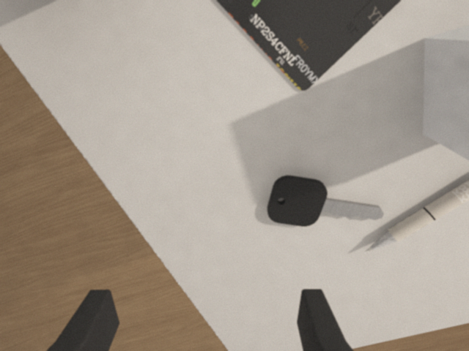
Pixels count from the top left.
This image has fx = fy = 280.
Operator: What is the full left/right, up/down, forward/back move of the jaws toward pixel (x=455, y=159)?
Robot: 11.4 centimetres to the right; 4.1 centimetres up; 4.7 centimetres forward
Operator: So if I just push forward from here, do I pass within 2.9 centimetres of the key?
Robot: nope
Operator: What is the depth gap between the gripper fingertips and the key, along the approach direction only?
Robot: about 4.5 centimetres
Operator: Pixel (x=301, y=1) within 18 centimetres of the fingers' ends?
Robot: yep
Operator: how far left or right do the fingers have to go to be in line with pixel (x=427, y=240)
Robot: 11.7 centimetres to the right
